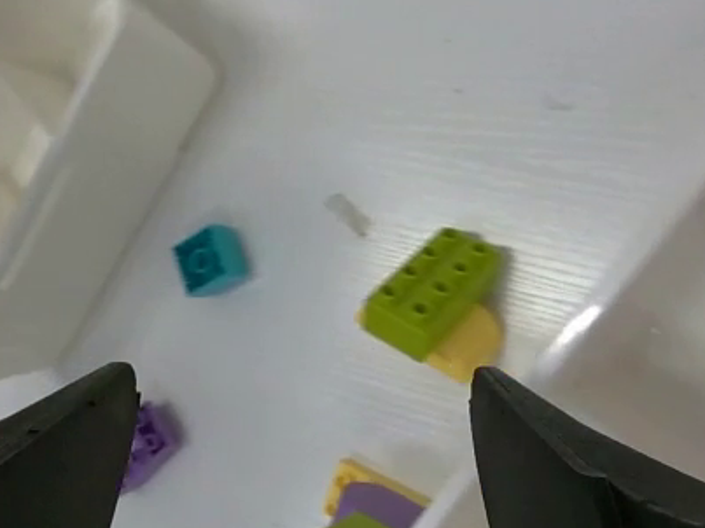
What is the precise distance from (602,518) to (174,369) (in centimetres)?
36.9

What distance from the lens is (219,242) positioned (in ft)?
1.248

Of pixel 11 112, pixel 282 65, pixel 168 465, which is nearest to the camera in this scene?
pixel 282 65

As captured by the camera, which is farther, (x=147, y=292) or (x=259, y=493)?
(x=147, y=292)

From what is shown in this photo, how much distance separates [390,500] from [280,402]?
88 millimetres

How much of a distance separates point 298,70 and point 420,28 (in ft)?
0.241

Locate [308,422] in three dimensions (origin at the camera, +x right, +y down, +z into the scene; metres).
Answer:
(-0.024, 0.087, 0.371)

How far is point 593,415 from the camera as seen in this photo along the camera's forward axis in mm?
299

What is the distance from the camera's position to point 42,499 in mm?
101

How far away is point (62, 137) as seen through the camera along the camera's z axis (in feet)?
1.114

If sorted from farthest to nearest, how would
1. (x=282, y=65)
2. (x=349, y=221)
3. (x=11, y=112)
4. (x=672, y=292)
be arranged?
(x=11, y=112)
(x=282, y=65)
(x=349, y=221)
(x=672, y=292)

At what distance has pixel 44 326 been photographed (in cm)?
42.4

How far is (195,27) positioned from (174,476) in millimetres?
276

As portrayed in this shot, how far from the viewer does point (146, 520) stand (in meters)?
0.423

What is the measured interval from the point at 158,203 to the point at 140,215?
1.4 cm

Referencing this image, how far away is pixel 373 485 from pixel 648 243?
18.7 cm

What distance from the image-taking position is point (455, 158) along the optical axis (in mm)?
340

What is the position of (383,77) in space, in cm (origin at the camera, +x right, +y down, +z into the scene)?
(1.6, -9.6, 36.0)

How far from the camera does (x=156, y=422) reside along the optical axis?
0.406 meters

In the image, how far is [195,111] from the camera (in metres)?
0.409

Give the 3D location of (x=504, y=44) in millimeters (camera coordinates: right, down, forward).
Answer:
(72, -104, 332)

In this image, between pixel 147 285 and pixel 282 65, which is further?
pixel 147 285

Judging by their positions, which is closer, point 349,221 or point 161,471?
point 349,221
